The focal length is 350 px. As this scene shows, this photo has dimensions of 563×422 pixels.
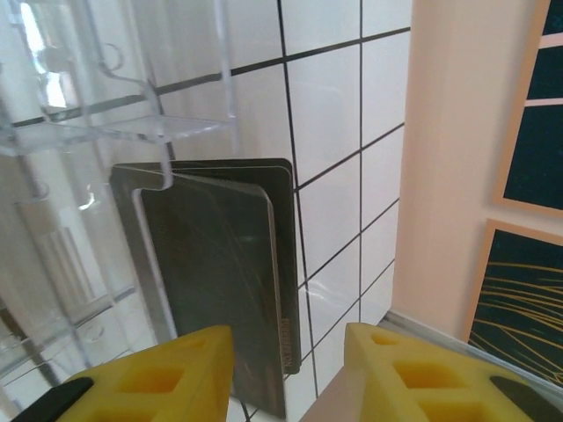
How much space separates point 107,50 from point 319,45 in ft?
0.52

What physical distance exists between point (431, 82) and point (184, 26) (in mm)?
305

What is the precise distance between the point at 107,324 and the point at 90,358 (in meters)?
0.02

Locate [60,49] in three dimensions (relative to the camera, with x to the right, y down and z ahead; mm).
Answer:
(-91, -68, 141)

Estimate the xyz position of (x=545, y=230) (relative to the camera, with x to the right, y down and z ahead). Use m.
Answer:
(0.295, 0.018, 0.383)

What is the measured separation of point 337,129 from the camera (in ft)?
1.00

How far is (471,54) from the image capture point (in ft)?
1.16

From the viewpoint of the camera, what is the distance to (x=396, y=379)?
0.204ft

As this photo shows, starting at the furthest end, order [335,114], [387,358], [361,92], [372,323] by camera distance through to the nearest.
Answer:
1. [372,323]
2. [361,92]
3. [335,114]
4. [387,358]

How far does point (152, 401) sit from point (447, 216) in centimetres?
45.8

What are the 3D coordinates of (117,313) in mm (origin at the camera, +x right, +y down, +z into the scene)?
(-90, 55, 191)

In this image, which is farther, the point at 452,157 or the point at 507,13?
the point at 452,157

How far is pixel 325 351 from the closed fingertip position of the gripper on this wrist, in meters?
0.35

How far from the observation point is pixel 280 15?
0.731 feet

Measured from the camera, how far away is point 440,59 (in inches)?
14.66

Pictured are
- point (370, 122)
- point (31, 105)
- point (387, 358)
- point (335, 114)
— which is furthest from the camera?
point (370, 122)

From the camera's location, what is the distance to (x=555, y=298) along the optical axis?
40.9cm

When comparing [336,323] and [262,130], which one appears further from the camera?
[336,323]

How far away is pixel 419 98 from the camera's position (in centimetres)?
39.5

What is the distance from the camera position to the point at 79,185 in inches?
6.24

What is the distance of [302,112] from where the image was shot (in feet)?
0.87

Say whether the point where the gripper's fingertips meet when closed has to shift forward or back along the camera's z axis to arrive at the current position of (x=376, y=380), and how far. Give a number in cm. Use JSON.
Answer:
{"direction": "back", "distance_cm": 3.0}

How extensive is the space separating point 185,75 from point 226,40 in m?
0.04

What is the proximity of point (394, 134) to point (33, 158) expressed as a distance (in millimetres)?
348

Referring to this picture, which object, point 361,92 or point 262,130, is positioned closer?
point 262,130

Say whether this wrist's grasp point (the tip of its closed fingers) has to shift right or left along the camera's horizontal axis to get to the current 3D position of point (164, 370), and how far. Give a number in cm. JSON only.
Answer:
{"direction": "left", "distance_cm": 2.6}

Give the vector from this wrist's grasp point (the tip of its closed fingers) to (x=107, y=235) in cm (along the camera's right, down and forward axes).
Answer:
(-9.0, -2.4, 8.1)
